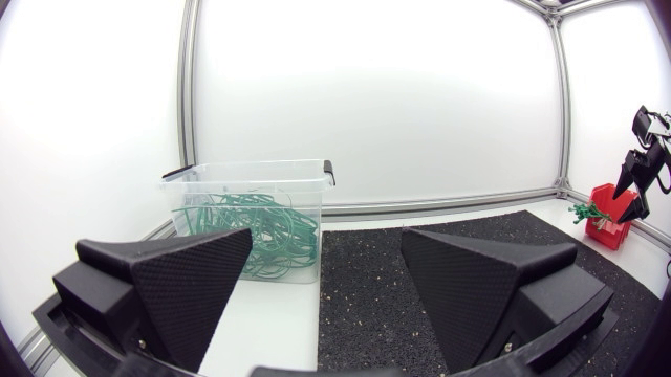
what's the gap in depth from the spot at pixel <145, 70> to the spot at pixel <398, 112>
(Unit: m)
Approximately 0.207 m

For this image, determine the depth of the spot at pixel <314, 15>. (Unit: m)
Approximately 0.549 m

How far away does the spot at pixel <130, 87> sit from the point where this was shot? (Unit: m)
Approximately 0.355 m

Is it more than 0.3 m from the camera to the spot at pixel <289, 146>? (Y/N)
Y

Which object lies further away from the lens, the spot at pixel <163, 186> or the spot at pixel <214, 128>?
The spot at pixel <214, 128>

